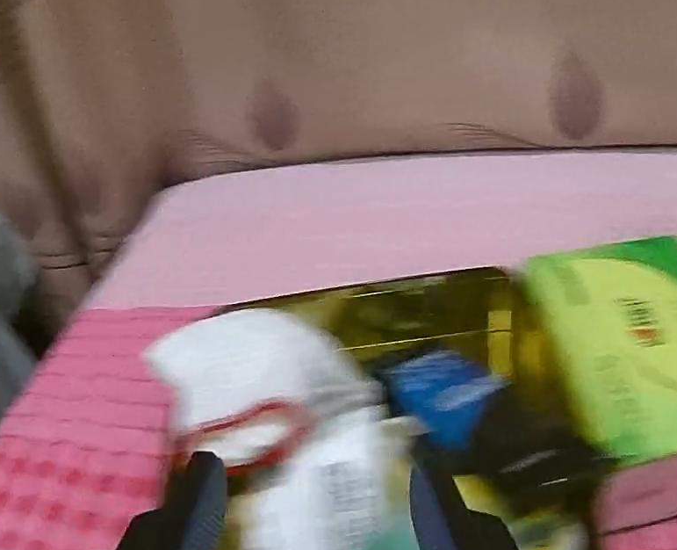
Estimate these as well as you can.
Prompt: Is the point at (272, 283) farther from the camera than the point at (600, 458), or is it the other way around? Answer in a sentence.
Response: Of the point at (272, 283) and the point at (600, 458), the more distant from the viewpoint is the point at (272, 283).

Prompt: Is the point at (134, 169) farther from the camera than the point at (650, 304), or is it the other way around? Answer in a sentence.
Response: Of the point at (134, 169) and the point at (650, 304), the more distant from the viewpoint is the point at (134, 169).

Prompt: Is the point at (30, 141) farther from the camera than the point at (488, 376), or is it the other way around? Answer in a sentence.
Response: Of the point at (30, 141) and the point at (488, 376), the more distant from the viewpoint is the point at (30, 141).

Prompt: depth from camera for the point at (383, 187)
Answer in mm. Answer in a sentence.
Response: The estimated depth of the point at (383, 187) from the camera is 475 mm.

